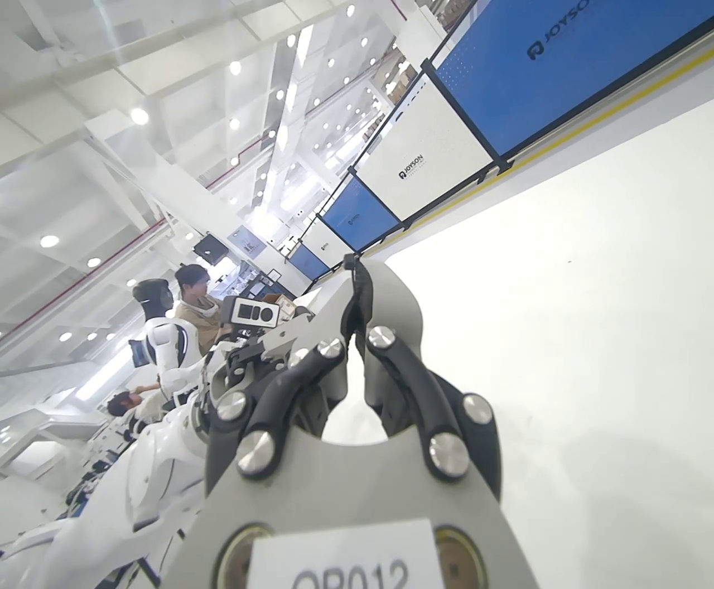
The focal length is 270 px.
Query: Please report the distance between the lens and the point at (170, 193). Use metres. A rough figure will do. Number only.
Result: 4.7
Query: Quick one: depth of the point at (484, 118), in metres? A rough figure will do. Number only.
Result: 2.1
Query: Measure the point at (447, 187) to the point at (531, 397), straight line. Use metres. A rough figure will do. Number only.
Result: 2.8
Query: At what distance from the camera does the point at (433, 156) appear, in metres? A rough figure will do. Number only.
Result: 2.5
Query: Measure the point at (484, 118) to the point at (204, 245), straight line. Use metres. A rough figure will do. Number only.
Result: 5.1
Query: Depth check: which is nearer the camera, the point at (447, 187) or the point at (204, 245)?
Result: point at (447, 187)
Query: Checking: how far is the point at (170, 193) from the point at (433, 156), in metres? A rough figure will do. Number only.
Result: 4.9
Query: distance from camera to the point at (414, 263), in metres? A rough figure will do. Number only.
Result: 0.6
